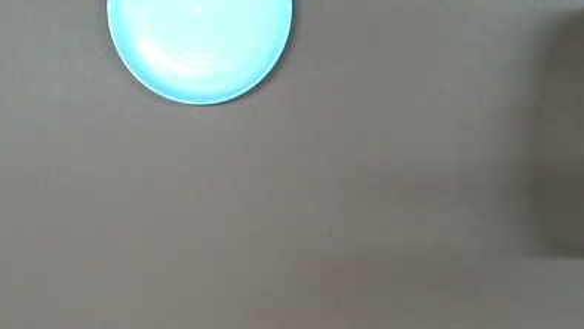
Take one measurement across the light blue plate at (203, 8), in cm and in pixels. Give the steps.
True size ≈ 18.5 cm
Endpoints: (107, 8), (291, 8)
Size in pixels = 291 - 107 = 184 px
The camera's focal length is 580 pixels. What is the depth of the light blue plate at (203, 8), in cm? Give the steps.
Distance from the camera = focal length · true size / size in pixels = 580 · 18.5 / 184 = 58.3 cm
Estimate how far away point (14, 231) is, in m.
0.645
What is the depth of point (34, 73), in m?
0.610
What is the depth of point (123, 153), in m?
0.622
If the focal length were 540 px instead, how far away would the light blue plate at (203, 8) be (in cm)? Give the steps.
Distance from the camera = focal length · true size / size in pixels = 540 · 18.5 / 184 = 54.3 cm
